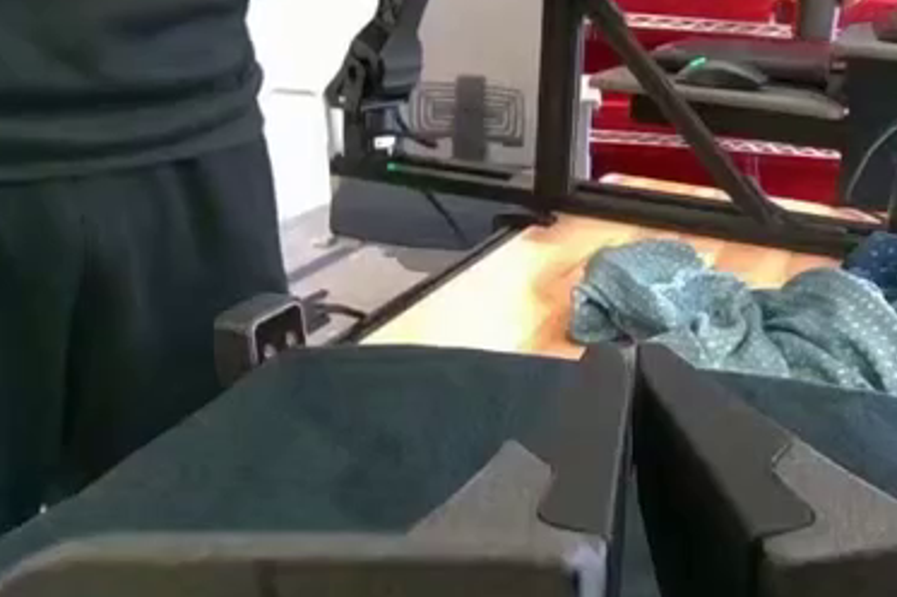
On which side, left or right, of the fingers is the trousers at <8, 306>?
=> left
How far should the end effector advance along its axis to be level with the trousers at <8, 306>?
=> 0.22 metres
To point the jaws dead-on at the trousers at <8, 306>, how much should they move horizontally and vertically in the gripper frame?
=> 0.26 metres left / 0.09 metres down
